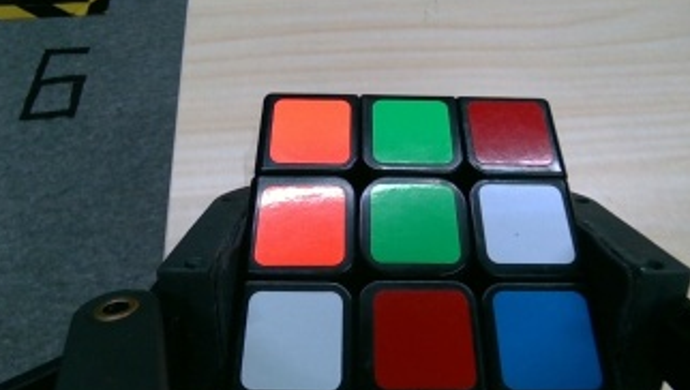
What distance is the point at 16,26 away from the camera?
3.632 ft

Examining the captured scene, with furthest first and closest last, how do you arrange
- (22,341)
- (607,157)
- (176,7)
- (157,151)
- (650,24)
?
(176,7), (157,151), (22,341), (650,24), (607,157)

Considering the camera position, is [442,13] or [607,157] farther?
[442,13]

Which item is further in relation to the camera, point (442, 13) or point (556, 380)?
point (442, 13)

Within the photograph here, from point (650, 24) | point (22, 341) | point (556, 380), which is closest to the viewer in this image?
point (556, 380)

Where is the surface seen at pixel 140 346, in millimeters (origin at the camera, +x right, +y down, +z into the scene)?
(-25, 18, 57)

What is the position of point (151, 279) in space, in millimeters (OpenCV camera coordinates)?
(-326, 143, 792)

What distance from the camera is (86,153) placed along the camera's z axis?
3.040 ft

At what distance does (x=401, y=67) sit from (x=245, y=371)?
0.525 ft

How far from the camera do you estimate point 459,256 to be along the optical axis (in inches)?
2.69

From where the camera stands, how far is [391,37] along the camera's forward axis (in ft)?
0.677

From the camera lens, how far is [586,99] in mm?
189

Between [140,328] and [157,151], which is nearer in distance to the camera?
[140,328]

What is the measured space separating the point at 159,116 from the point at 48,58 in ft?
1.059

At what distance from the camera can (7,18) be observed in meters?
1.123

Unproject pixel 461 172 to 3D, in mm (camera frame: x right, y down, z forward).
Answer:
(19, -4, 77)

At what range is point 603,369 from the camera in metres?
0.060

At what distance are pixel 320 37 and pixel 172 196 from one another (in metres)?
0.095

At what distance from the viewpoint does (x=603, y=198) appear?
6.50 inches

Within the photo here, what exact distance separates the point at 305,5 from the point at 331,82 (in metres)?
0.050

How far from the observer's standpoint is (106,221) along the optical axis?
2.786ft

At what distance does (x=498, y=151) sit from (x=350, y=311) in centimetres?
3.7

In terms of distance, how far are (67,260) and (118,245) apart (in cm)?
8.5
